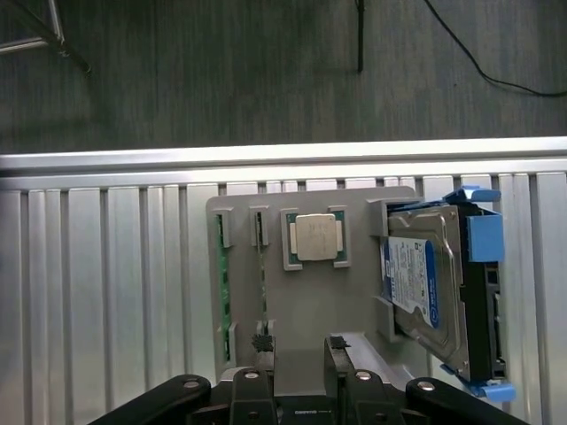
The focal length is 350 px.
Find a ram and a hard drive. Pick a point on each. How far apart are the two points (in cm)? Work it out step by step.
Ram: at (261, 283), depth ≈ 33.8 cm
Hard drive: at (416, 283), depth ≈ 25.5 cm
Difference across the image ≈ 12.0 cm
Depth difference = 33.8 - 25.5 = 8.3 cm
Straight-line distance = √(difference across the image² + depth difference²) = √(12.0² + 8.3²) = 14.6 cm
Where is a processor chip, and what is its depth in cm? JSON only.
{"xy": [315, 238], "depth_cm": 32.9}
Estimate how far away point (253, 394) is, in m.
0.09
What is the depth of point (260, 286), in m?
0.34
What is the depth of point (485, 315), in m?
0.20
